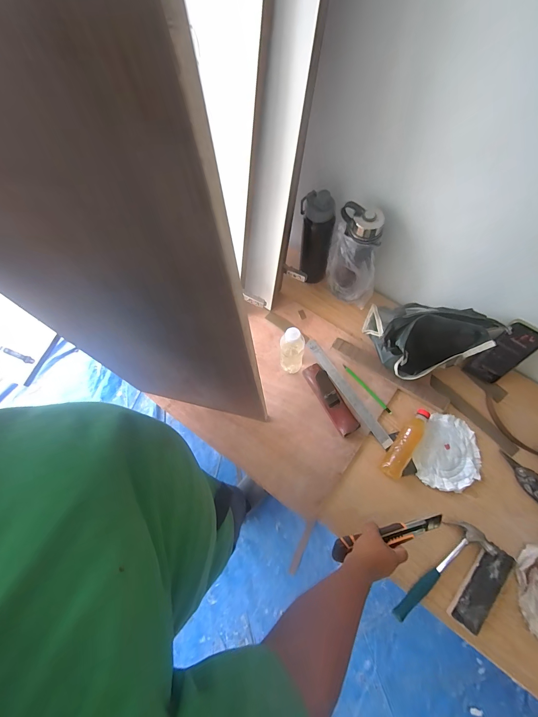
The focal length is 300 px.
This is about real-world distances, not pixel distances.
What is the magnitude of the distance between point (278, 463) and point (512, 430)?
57.0 centimetres

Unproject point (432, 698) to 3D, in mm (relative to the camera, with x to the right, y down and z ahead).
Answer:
(571, 1186, 958)

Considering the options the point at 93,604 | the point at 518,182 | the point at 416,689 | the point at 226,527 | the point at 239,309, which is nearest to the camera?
the point at 93,604

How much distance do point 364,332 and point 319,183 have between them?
1.220 ft

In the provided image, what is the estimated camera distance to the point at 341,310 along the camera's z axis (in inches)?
34.31

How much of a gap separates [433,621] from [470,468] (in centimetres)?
80.4

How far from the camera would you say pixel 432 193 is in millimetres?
641

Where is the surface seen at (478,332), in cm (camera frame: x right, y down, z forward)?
(42.2, -4.8, 59.6)

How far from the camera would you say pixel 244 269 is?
0.73 m

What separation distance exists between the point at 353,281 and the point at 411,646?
51.08 inches

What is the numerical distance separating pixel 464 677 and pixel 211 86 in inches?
71.66

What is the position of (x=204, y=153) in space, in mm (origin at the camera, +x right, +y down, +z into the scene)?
(-34, -109, 168)

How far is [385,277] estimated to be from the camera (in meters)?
0.79

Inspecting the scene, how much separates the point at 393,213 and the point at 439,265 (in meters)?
0.17

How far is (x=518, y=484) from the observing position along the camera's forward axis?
66.0 centimetres

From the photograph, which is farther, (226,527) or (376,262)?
(376,262)

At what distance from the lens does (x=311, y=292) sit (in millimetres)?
898

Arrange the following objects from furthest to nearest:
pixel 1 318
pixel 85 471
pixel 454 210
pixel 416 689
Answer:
pixel 416 689 > pixel 1 318 > pixel 454 210 > pixel 85 471

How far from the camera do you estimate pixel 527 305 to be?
26.33 inches

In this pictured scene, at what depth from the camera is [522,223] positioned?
603 millimetres

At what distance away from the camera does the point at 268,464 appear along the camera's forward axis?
0.69 m

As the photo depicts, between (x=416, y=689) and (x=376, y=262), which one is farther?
(x=416, y=689)

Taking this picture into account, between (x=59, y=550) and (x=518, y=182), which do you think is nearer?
(x=59, y=550)
